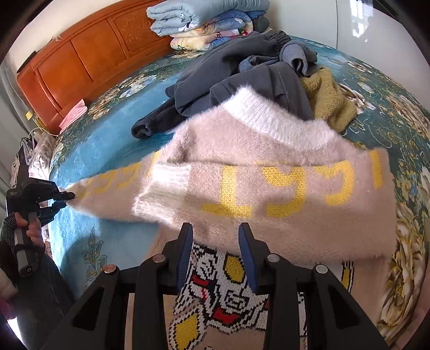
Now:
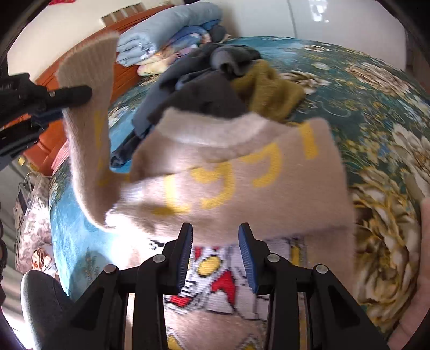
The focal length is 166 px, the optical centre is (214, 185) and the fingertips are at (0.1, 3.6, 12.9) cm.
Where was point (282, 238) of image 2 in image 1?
[339, 259]
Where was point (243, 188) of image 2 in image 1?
[313, 202]
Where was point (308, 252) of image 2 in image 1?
[355, 274]
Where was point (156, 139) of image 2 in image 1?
[220, 118]
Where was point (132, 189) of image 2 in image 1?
[174, 172]
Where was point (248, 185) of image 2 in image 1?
[319, 200]
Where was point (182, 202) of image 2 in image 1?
[243, 203]
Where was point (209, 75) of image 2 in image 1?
[281, 65]
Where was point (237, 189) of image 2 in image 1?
[307, 202]
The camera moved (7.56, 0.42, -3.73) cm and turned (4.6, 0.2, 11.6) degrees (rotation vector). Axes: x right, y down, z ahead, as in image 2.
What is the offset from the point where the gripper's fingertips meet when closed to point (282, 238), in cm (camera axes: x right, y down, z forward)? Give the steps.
Same point in image 1: (339, 259)
Lens distortion: too large to triangulate
Depth ≈ 16.1 cm
Right of the camera ≈ 7.3 cm
Down from the camera ≈ 5.7 cm
Offset = (right, down, depth) - fingertips = (7.3, 5.7, 16.1) - (0.1, 3.6, 12.9) = (7.2, 2.1, 3.2) cm
Between the fingers? no
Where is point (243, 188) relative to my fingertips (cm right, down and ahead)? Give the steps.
Same point in image 1: (313, 202)
Lens distortion: too large to triangulate
Depth ≈ 18.4 cm
Right of the camera = (x - centre x) * depth / focal length = (243 - 214) * 18.4 / 166 = 3.2 cm
Down from the camera = (y - centre y) * depth / focal length = (188 - 185) * 18.4 / 166 = 0.3 cm
Offset = (right, down, depth) - fingertips = (3.2, 0.3, 18.4) - (0.1, 3.6, 12.9) = (3.1, -3.3, 5.5) cm
Between the fingers? no
